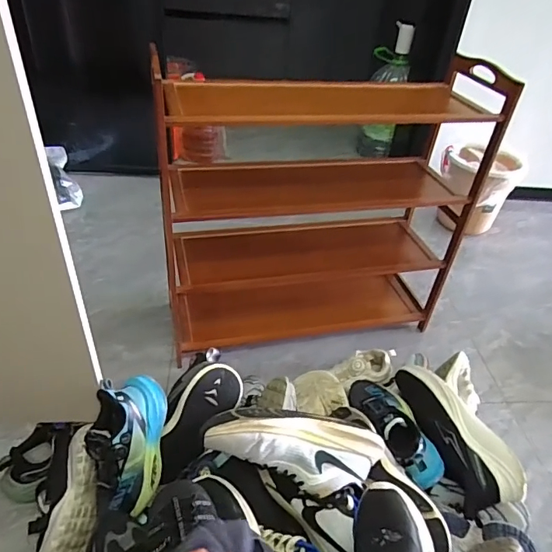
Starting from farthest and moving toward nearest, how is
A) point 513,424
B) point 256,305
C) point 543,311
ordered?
point 543,311 → point 256,305 → point 513,424

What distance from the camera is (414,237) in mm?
1180

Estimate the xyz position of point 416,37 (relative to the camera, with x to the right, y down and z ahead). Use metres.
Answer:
(0.543, -0.923, 1.759)

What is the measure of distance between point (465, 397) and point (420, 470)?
0.285m

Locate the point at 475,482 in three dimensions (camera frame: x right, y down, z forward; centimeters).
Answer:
(32.6, 33.7, 74.2)

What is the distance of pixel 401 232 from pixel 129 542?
0.921m

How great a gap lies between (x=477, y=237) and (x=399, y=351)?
0.702 metres

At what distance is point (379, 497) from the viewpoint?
0.605 metres

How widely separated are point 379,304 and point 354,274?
108 millimetres

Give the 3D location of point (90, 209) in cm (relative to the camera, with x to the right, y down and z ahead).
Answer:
(-62.4, -22.4, 152.8)

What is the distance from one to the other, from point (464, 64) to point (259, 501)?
3.116 ft

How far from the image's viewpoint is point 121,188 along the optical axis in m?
1.551

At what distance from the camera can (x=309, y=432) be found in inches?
26.25

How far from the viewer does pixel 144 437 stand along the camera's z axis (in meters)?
0.742

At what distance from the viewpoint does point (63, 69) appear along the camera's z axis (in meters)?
2.326

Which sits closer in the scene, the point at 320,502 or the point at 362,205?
the point at 320,502

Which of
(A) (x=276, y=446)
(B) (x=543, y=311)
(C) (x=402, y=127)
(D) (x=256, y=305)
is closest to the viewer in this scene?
(A) (x=276, y=446)

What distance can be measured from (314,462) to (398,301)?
676mm

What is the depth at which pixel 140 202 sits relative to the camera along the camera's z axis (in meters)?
1.558

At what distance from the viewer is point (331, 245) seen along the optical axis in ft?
4.041

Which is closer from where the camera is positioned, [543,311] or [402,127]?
[543,311]

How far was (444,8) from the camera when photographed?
1.505 metres

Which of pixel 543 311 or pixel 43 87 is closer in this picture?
pixel 543 311
